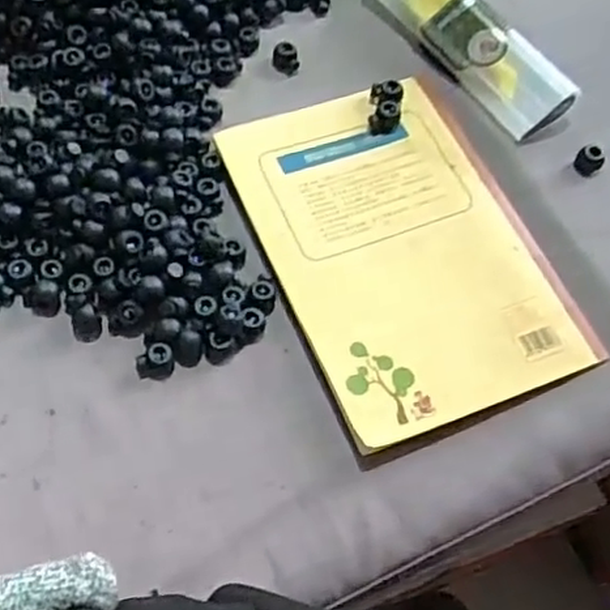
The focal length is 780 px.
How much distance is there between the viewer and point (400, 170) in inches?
18.29

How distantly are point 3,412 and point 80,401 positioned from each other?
3.8 centimetres

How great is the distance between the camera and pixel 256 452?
382 millimetres

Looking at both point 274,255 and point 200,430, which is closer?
point 200,430

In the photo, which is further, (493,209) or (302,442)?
(493,209)

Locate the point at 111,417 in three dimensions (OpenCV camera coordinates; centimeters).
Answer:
(-9.7, 5.6, 38.1)

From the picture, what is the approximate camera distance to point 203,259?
417 millimetres

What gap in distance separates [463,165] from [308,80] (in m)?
0.115

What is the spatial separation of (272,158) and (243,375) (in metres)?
0.136

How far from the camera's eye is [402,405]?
0.394m

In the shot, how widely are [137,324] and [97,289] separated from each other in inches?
1.15

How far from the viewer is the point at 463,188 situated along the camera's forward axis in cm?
46.1

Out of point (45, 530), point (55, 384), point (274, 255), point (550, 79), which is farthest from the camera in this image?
point (550, 79)

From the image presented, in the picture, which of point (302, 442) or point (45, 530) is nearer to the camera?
point (45, 530)

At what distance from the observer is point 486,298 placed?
450 millimetres

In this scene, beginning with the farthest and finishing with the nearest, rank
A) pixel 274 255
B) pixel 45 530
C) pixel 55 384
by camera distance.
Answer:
pixel 274 255
pixel 55 384
pixel 45 530

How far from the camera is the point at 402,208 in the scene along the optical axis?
0.452m

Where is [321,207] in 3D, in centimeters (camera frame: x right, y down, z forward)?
(0.9, -5.6, 44.9)

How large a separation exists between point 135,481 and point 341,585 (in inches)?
4.29

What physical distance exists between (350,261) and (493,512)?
17.6 cm

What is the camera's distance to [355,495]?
381 millimetres

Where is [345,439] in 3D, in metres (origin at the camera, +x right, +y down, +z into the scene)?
(0.020, 0.067, 0.392)

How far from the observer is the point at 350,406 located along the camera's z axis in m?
0.390
